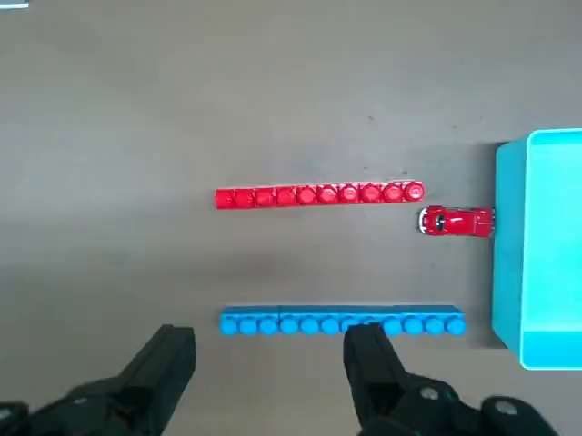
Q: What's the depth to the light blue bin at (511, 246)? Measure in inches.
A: 19.5 in
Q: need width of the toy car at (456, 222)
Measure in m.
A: 0.042 m
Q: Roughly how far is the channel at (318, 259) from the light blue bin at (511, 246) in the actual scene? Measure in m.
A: 0.282 m
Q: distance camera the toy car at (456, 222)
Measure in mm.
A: 532 mm
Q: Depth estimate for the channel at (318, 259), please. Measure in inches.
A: 22.7 in
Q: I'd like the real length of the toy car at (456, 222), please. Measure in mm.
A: 108 mm
